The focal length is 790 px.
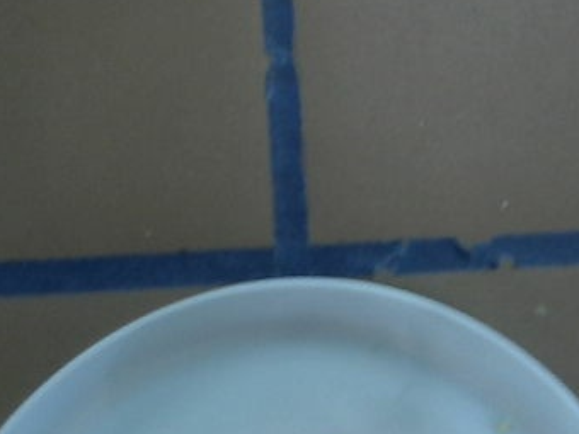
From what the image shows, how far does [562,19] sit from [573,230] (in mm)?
65

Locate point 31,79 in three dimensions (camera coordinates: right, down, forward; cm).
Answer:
(-7.4, -4.0, 22.8)

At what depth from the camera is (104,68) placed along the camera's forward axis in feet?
0.75

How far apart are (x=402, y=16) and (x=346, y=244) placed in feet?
0.23

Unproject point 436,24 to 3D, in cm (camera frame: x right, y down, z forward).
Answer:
(4.5, -5.8, 23.4)

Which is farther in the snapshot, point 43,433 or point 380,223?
point 380,223

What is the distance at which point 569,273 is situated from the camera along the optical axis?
0.22 m

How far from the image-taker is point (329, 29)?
0.763ft

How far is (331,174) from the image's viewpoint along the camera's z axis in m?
0.23

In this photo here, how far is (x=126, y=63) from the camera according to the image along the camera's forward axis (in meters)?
0.23

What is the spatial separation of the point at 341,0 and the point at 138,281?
0.334 ft

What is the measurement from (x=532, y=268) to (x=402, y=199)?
41mm

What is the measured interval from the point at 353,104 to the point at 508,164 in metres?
0.05

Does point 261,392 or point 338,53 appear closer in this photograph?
point 261,392

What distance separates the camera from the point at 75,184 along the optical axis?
0.22 meters

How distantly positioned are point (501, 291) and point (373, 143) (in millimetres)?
56

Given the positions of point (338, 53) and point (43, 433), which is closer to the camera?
point (43, 433)

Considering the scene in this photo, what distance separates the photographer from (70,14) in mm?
232

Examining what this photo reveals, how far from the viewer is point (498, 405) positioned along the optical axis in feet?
0.68

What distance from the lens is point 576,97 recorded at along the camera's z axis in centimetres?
23.1

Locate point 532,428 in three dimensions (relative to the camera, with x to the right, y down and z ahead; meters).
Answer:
(0.063, 0.055, 0.206)
